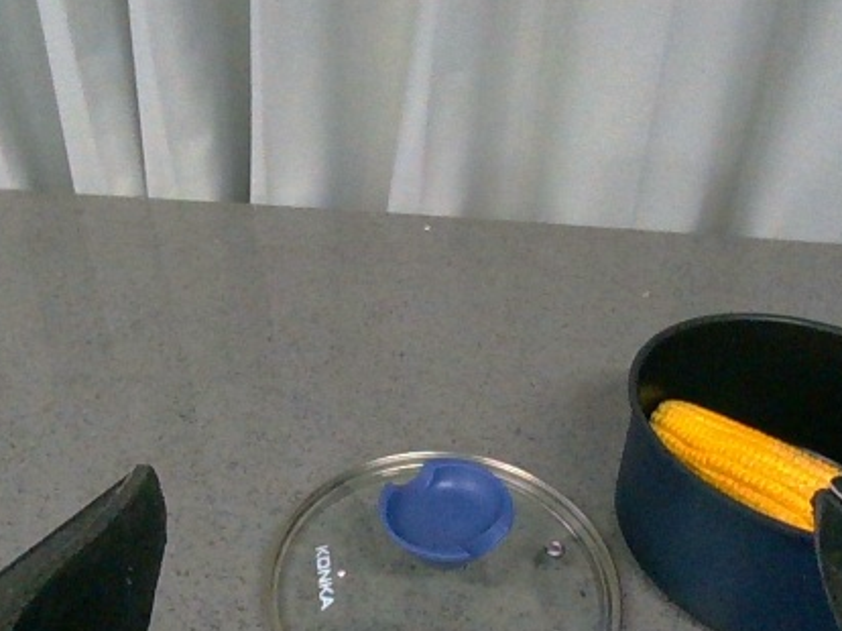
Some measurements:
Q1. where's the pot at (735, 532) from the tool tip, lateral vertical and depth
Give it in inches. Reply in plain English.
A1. Getting the fingertips onto the pot at (735, 532) requires moving 5.0 in to the right, 6.6 in down and 6.6 in forward.

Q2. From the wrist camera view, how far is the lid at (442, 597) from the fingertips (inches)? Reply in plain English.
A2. Measured from the fingertips, the lid at (442, 597) is 11.8 in away.

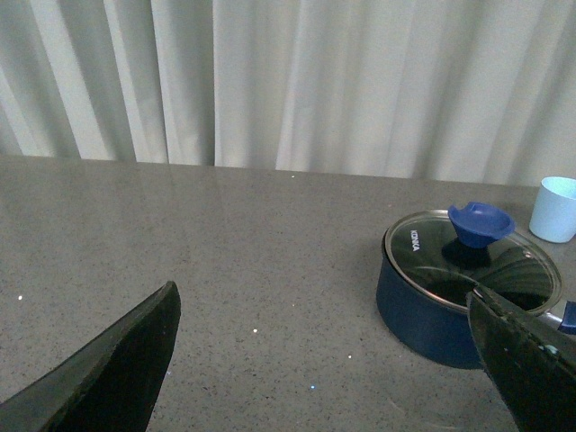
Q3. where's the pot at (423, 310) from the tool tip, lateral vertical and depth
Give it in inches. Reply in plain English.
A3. Getting the fingertips onto the pot at (423, 310) requires moving 4.7 in to the right, 6.7 in down and 6.7 in forward.

